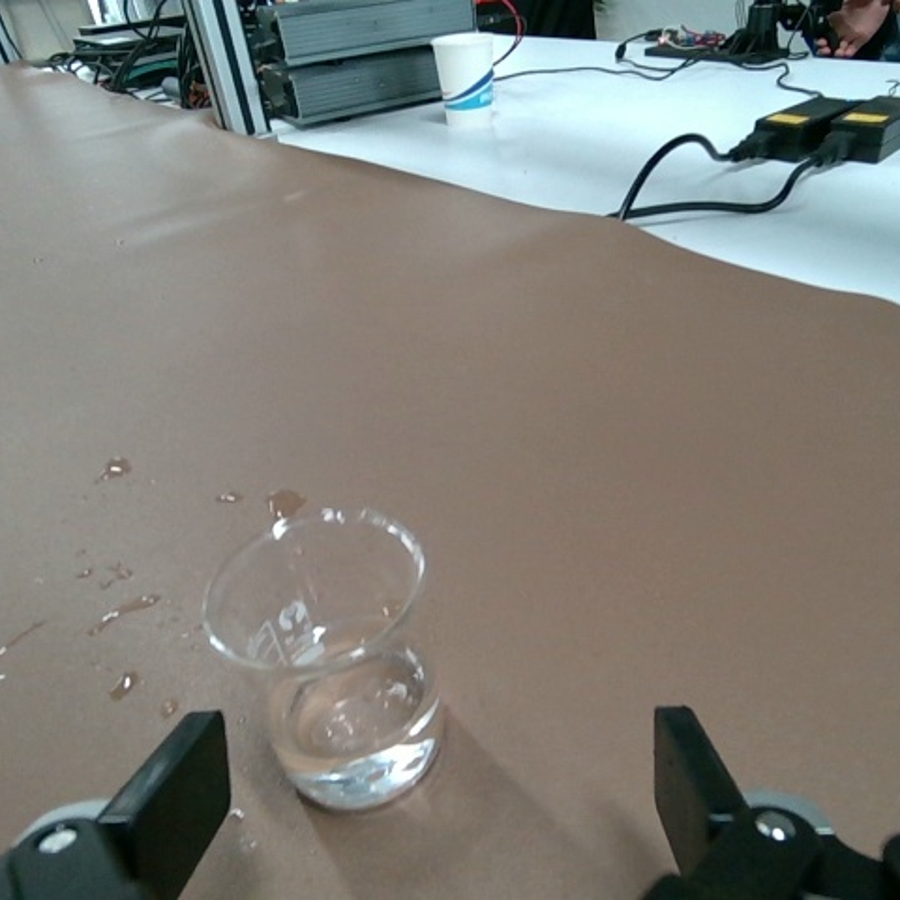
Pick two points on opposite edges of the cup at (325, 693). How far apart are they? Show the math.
Actual span ≈ 8.6 cm
Edge pixels: (306, 518), (338, 809)
Apparent span = sqrt((338 - 306)^2 + (809 - 518)^2) = 293 px
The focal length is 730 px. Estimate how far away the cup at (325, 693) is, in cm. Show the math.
Depth = focal length * actual span / apparent span = 730 * 8.6 / 293 = 21.4 cm
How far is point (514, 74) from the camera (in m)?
1.046
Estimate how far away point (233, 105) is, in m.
0.753
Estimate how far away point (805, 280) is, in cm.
42.3
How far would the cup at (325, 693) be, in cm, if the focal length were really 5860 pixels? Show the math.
Depth = focal length * actual span / apparent span = 5860 * 8.6 / 293 = 172.0 cm
